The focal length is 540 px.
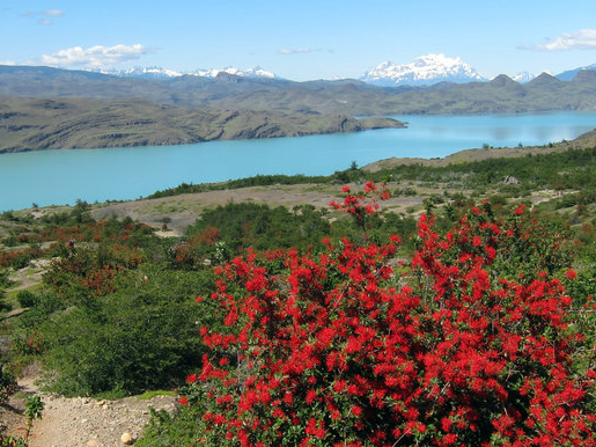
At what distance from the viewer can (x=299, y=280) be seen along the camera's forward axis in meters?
6.89

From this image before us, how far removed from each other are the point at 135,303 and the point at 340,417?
7.14 meters

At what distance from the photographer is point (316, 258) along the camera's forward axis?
10.5m

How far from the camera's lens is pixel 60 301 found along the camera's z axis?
1742cm

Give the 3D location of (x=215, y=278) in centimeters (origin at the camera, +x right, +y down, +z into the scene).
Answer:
(-214, 143, 1381)

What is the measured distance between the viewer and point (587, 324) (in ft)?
25.3

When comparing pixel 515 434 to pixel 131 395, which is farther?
pixel 131 395

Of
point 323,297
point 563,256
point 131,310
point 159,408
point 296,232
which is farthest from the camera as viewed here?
point 296,232

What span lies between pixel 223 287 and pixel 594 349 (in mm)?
4925

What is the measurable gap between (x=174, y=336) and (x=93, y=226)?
34.2 metres

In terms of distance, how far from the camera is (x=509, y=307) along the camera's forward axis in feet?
22.2

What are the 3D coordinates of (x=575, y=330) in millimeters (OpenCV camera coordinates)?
(4201, 1657, 8705)

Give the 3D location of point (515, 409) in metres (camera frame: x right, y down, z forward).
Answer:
(2.43, 2.11, 6.29)

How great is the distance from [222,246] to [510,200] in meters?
32.4

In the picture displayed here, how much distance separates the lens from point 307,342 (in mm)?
6229

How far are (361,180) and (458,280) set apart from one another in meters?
50.8

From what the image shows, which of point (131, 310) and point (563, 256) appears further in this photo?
point (563, 256)

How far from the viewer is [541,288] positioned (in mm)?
6683

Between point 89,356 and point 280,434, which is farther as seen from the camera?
point 89,356

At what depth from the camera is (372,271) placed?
23.8 feet

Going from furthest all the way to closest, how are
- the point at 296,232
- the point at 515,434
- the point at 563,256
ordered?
1. the point at 296,232
2. the point at 563,256
3. the point at 515,434

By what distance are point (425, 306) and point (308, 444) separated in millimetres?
2559

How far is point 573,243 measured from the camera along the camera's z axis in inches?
694
